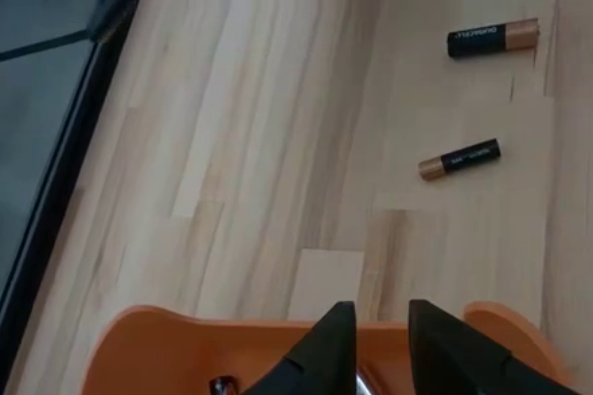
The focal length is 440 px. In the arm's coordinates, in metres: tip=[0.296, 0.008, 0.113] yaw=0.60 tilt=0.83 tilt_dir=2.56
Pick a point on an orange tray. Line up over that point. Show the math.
Orange tray: at (164, 349)
Spot straight below the gripper: (451, 373)
Gap right in the picture ≈ -0.135 m
Gap up in the picture ≈ 0.012 m
Picture right, in the arm's axes = (cos(yaw), sin(yaw)) = (cos(0.60), sin(0.60)) = (0.825, 0.565)
Picture up, in the arm's axes = (-sin(yaw), cos(yaw)) = (-0.565, 0.825)
Move = gap right · picture right + gap up · picture up = -0.135 · (0.825, 0.565) + 0.012 · (-0.565, 0.825) = (-0.118, -0.066) m
Goal = tip + move = (0.296, 0.008) + (-0.118, -0.066) = (0.178, -0.058) m
Length of the move = √((-0.118)² + (-0.066)²) = 0.135 m
Already lined up (within 0.02 m)? 0.135 ≥ 0.02, so no
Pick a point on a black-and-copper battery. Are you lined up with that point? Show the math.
Black-and-copper battery: at (514, 35)
Spot straight below the gripper: (451, 373)
Gap right in the picture ≈ 0.055 m
Gap up in the picture ≈ 0.173 m
Picture right, in the arm's axes = (cos(yaw), sin(yaw)) = (cos(0.60), sin(0.60)) = (0.825, 0.565)
Picture up, in the arm's axes = (-sin(yaw), cos(yaw)) = (-0.565, 0.825)
Move = gap right · picture right + gap up · picture up = 0.055 · (0.825, 0.565) + 0.173 · (-0.565, 0.825) = (-0.052, 0.174) m
Goal = tip + move = (0.296, 0.008) + (-0.052, 0.174) = (0.244, 0.182) m
Length of the move = √((-0.052)² + 0.174²) = 0.182 m
Lined up (within 0.02 m)? 0.182 ≥ 0.02, so no
